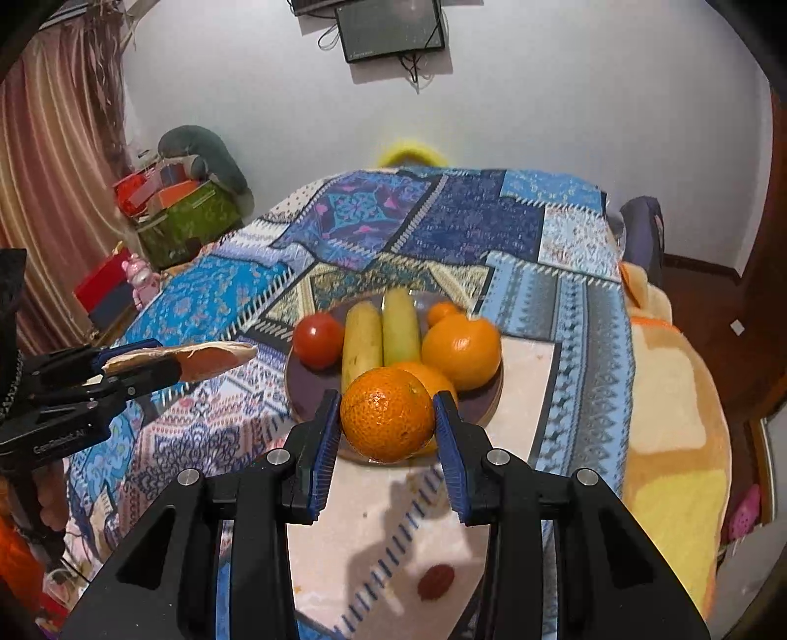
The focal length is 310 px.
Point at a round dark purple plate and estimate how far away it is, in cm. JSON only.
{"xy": [304, 385], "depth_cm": 26.5}
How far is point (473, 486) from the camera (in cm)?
6.9
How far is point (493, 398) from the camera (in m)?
0.23
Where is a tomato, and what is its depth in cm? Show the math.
Pixel: (318, 336)
Edge pixels: (299, 359), (337, 321)
Apparent size = √((337 - 299)² + (359 - 321)²) = 54 px
Physical size ≈ 5.0 cm
Distance from the camera = focal length · physical size / apparent size = 310 · 5.0 / 54 = 28.7 cm
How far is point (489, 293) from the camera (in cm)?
34.4
